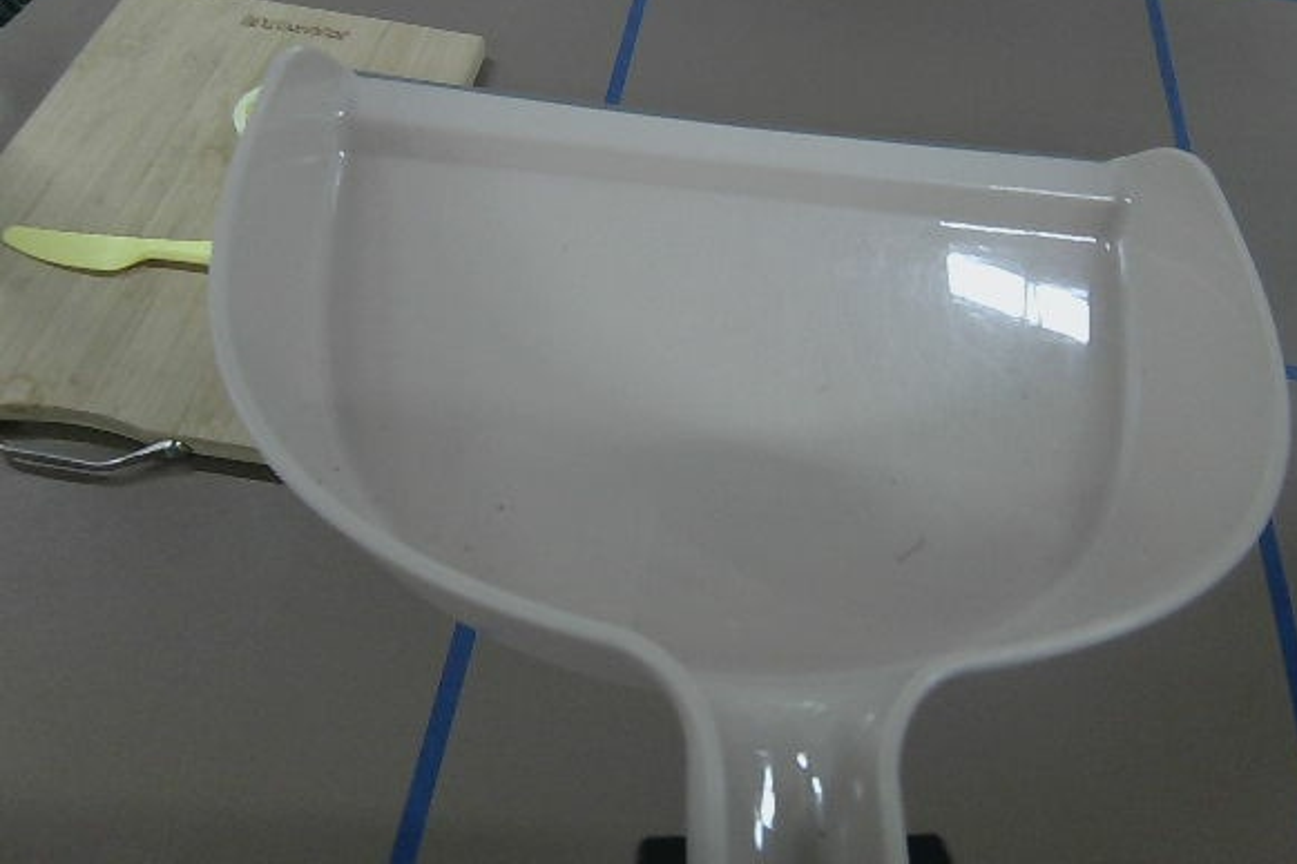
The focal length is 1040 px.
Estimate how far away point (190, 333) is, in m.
0.54
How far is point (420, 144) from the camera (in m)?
0.26
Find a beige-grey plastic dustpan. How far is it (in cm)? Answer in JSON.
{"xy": [795, 427], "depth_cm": 23.4}
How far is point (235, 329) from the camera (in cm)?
19.0
